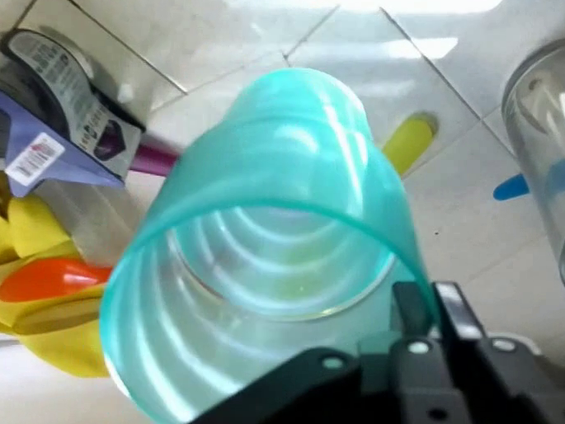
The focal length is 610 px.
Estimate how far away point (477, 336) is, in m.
0.14
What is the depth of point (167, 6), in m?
0.30
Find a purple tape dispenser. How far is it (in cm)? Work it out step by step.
Location: (28, 118)
Edge pixels: (4, 171), (84, 59)
Size in the image = sqrt((84 - 4)^2 + (171 - 59)^2) = 138 px
Physical size ≈ 7.0 cm
Distance = focal length * physical size / size in the image = 610 * 7.0 / 138 = 30.9 cm
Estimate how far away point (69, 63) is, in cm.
30.5
